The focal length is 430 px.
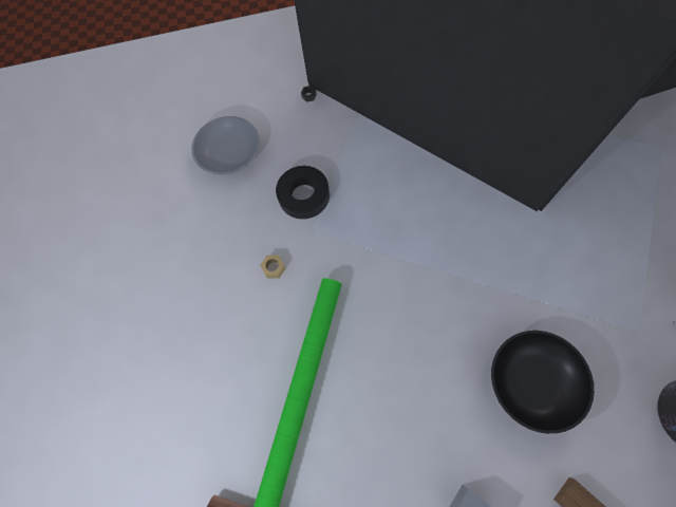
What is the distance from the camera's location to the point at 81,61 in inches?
26.39

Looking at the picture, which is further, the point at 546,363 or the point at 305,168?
the point at 305,168

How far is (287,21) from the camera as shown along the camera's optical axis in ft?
2.215

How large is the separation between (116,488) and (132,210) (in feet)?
1.083

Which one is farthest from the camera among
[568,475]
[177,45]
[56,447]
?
[177,45]

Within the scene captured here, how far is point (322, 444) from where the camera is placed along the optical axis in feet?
1.505

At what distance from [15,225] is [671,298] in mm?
822

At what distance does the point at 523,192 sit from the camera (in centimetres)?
52.4

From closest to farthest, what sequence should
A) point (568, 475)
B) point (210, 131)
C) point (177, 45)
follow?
point (568, 475) → point (210, 131) → point (177, 45)

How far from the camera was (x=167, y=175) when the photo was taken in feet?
1.929

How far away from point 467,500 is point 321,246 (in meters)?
0.311

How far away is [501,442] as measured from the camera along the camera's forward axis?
0.450 m

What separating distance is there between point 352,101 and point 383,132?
2.40 inches

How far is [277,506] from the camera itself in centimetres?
42.4

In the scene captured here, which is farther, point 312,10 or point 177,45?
point 177,45

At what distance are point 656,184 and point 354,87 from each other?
0.403 metres

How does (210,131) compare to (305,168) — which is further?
(210,131)

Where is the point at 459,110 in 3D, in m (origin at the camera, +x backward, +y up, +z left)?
(-0.476, 0.159, -0.135)

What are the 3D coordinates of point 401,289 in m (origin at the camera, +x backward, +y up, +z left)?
(-0.513, -0.044, -0.076)

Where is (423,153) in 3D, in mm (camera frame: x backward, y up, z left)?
(-576, 134, -114)

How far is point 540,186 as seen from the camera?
0.496 meters

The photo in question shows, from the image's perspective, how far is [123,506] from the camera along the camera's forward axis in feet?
1.472

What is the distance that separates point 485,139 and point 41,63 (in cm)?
68.0
